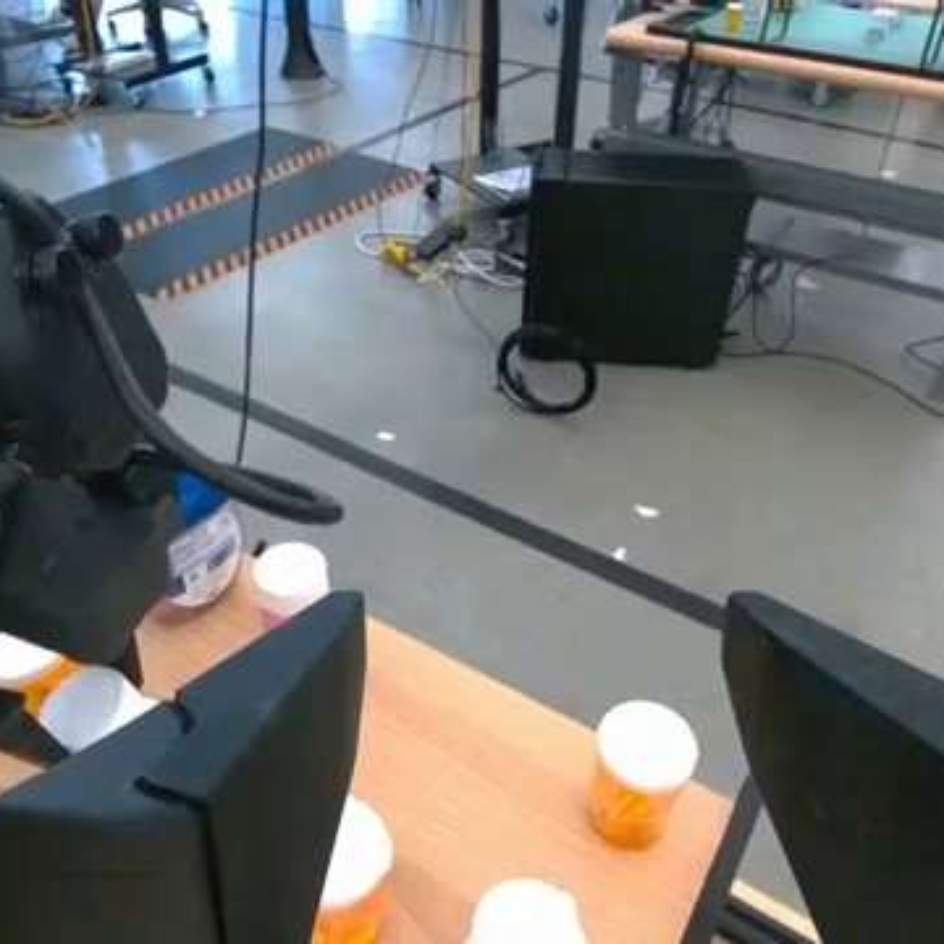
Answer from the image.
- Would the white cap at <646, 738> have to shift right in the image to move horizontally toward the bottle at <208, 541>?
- No
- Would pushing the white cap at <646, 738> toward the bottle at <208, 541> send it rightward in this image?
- No
